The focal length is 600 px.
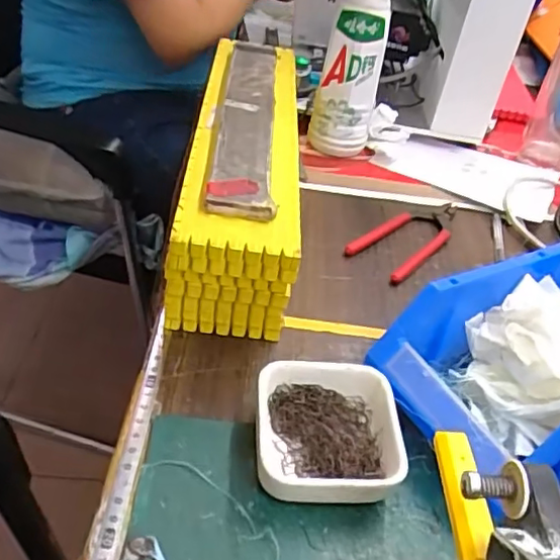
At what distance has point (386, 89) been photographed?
0.76 m

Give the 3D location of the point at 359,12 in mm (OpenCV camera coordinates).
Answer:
(75, -255, 554)

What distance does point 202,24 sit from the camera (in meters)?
0.74

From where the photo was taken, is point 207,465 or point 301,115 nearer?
point 207,465

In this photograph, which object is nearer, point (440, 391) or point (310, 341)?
point (440, 391)

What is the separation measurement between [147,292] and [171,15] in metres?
0.35

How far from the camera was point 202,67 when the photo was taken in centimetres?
79.6

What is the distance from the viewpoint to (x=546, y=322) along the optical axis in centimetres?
38.7

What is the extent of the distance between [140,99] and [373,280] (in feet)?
1.65

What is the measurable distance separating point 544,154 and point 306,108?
0.29 m

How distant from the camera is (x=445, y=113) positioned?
65.6 cm

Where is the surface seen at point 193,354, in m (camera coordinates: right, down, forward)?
(-0.057, 0.049, 0.408)

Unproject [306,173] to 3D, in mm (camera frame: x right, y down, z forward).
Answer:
(27, -107, 596)

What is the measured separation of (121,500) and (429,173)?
46.7cm

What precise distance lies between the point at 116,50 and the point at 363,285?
0.50 metres

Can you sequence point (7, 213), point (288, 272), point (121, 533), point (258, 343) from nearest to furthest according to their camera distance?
point (121, 533) < point (288, 272) < point (258, 343) < point (7, 213)

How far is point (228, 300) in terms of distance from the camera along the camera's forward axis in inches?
15.79

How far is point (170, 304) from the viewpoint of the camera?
0.41m

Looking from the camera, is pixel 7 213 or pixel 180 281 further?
pixel 7 213

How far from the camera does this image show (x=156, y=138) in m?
0.81

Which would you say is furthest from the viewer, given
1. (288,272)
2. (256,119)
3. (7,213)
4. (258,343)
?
(7,213)

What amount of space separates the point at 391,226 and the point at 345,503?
0.29 metres

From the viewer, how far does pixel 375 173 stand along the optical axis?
2.085ft
